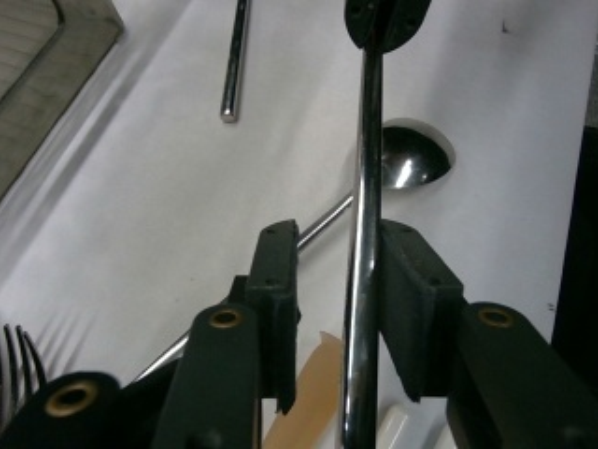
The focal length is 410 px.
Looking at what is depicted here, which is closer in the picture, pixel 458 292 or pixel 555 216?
pixel 458 292

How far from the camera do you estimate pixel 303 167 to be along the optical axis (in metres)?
0.190

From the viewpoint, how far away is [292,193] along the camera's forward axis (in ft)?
0.608

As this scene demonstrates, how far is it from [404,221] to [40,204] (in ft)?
0.554

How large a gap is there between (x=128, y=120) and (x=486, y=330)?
0.197 m

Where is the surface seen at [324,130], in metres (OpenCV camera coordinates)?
(0.012, -0.046, 0.197)

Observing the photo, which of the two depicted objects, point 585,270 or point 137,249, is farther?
point 585,270

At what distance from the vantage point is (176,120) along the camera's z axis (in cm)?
20.5

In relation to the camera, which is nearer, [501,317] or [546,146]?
[501,317]

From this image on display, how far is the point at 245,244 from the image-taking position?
17.7 cm

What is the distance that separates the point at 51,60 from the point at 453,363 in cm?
21.3

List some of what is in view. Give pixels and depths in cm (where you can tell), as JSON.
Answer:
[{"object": "thin metal rod", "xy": [363, 188]}, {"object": "steel spoon", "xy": [412, 159], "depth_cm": 17.7}]

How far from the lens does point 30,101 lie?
0.616 feet

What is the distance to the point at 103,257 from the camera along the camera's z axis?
0.179 meters

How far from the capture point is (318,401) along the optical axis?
14.2 centimetres

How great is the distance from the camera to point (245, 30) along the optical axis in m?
0.224

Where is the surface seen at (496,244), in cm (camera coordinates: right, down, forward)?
(8.3, 0.8, 17.0)

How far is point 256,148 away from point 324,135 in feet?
0.108
